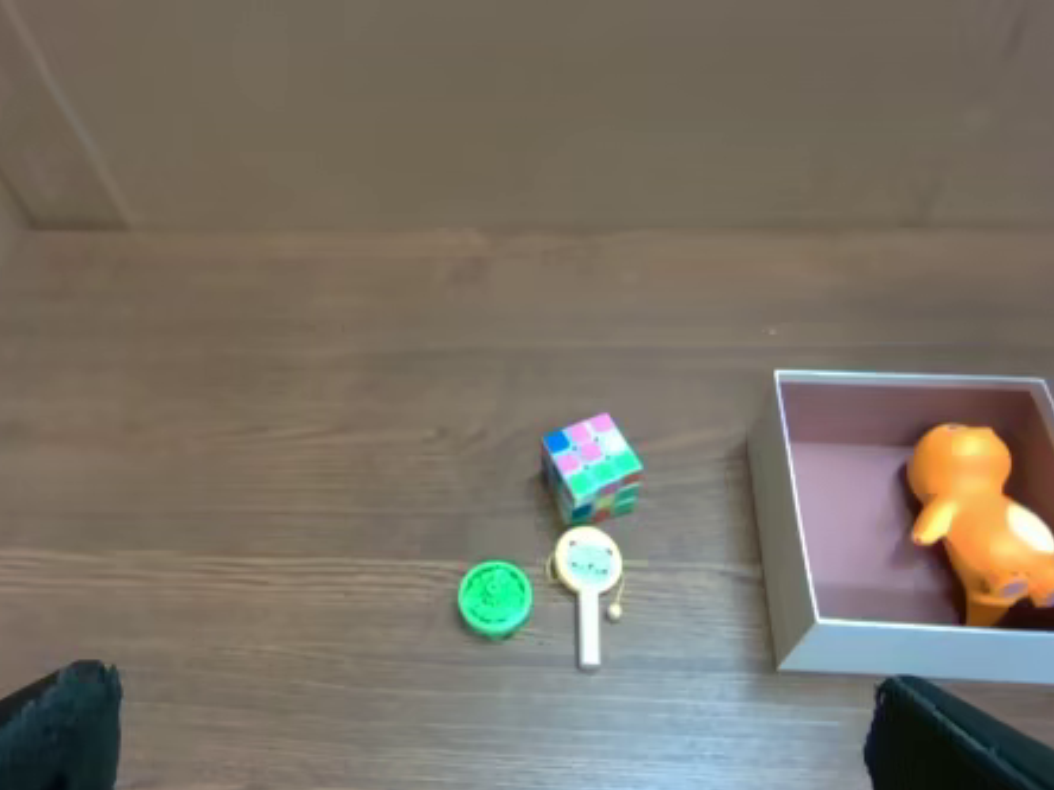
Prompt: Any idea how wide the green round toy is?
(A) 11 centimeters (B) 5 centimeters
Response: B

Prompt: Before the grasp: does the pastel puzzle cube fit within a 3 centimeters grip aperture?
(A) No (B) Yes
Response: A

